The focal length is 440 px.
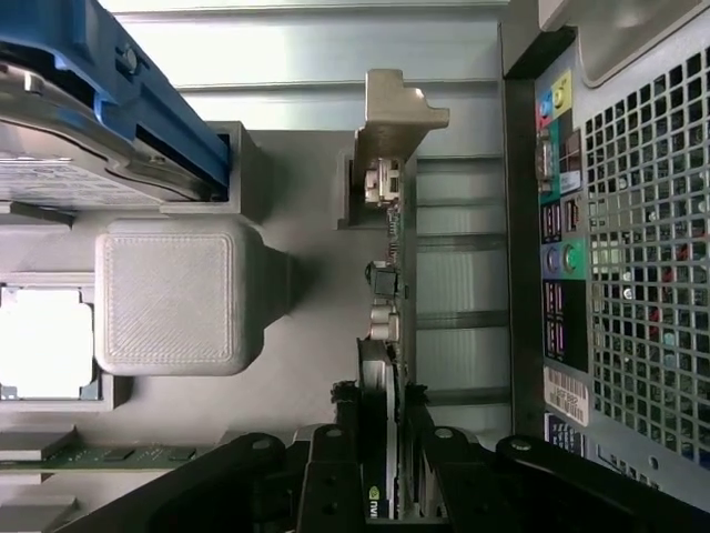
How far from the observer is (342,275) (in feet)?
0.712

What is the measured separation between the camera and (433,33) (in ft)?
0.734

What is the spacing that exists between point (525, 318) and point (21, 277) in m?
0.239

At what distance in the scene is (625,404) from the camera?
14.9 centimetres

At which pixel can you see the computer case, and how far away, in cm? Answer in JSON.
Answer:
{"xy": [642, 279], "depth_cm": 13.9}

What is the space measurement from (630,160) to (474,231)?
0.289 feet

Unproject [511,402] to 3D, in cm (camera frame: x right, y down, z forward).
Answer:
(7.7, 6.4, 21.2)

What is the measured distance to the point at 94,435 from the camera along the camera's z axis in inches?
8.45

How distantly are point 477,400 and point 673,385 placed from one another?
0.355ft

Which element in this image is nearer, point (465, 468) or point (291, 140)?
point (465, 468)

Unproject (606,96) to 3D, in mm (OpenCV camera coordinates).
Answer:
(91, -63, 156)

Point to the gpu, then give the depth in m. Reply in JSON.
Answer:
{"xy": [385, 283], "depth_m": 0.150}

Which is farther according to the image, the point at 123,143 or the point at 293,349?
the point at 293,349

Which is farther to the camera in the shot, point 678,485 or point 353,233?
point 353,233

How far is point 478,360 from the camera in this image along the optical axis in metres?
0.225

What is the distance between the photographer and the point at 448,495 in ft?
0.258

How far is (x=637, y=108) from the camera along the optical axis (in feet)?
0.455

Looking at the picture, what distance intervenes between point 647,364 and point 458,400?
0.103 meters

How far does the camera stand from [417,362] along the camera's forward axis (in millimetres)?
226

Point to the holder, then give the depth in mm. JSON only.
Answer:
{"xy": [305, 334], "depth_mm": 217}
